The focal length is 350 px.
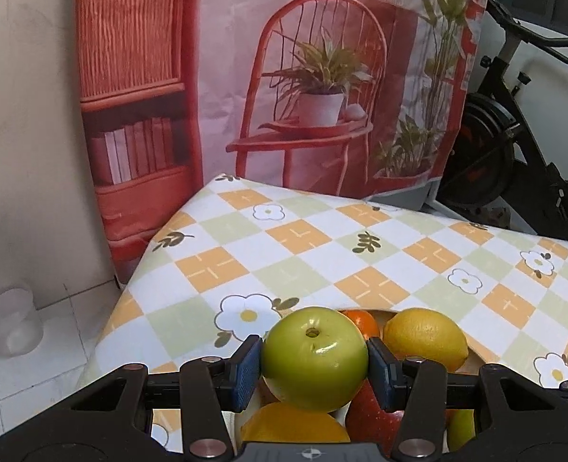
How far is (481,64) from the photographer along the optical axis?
1064 millimetres

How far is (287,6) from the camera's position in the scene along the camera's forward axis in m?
0.574

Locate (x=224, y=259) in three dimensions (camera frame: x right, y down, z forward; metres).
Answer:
(-0.056, 0.027, 0.330)

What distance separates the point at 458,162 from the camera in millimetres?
1263

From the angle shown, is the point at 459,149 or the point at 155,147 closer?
the point at 155,147

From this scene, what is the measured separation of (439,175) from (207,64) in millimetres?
991

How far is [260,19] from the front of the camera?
0.562m

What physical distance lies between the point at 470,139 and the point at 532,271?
1021 millimetres

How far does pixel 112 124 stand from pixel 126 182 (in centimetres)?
10.8

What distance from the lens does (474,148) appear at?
1.189 metres

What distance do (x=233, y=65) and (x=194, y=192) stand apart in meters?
0.250

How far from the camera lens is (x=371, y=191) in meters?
1.023

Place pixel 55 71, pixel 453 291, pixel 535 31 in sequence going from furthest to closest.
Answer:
1. pixel 535 31
2. pixel 55 71
3. pixel 453 291

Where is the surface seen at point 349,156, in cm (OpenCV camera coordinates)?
(16.6, -19.4, 89.4)

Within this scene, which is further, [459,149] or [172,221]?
[459,149]

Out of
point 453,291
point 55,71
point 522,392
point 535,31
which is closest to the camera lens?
point 522,392

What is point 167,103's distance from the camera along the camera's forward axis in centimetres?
54.7

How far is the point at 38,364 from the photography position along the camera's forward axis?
705 mm

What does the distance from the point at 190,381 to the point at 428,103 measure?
3.576ft

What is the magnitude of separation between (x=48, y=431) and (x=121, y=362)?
0.189 m

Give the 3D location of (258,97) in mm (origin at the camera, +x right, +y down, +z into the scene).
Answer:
(-53, -259, 654)

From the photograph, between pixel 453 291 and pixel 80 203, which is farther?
pixel 80 203

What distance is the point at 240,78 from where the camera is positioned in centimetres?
60.9
